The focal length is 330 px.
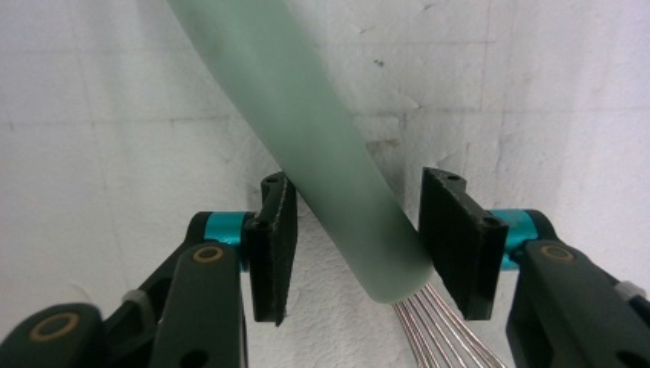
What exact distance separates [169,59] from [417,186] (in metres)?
0.09

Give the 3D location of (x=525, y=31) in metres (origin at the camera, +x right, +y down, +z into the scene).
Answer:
(0.059, -0.045, 0.097)

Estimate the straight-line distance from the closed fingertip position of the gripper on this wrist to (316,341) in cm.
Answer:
5.5

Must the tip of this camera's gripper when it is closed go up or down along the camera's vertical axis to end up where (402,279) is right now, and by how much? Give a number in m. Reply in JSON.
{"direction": "down", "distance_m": 0.018}

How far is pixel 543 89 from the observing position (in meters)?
0.10

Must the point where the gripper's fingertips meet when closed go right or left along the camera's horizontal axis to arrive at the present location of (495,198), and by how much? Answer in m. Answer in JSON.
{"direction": "right", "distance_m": 0.049}

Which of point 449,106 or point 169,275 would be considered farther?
point 449,106

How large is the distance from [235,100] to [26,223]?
0.265 feet

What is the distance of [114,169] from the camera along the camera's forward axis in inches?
4.04

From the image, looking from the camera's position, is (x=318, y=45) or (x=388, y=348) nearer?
(x=318, y=45)

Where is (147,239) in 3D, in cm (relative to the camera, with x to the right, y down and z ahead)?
(-5.8, 1.9, 10.9)

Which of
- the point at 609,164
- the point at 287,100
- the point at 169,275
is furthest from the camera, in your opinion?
the point at 609,164

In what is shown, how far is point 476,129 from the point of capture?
10.5 cm

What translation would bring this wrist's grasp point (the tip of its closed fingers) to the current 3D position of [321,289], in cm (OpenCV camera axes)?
(-1.0, 3.1, 0.6)

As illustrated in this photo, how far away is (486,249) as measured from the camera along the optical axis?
6.5cm

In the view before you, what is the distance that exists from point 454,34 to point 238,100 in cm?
6.5

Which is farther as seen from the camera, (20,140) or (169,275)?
(20,140)

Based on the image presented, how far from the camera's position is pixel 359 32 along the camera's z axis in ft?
0.31

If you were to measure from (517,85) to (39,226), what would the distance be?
157 millimetres

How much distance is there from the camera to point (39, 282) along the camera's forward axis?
0.364 feet

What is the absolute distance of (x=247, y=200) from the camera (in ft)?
0.35

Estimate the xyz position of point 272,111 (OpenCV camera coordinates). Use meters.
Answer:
(-0.014, -0.019, 0.088)

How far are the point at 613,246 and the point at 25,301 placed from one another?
0.680 ft

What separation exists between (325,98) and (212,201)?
1.94 inches

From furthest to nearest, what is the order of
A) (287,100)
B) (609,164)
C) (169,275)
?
1. (609,164)
2. (287,100)
3. (169,275)

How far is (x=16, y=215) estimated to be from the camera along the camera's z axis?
0.10m

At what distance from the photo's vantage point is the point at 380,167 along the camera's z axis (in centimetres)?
11.0
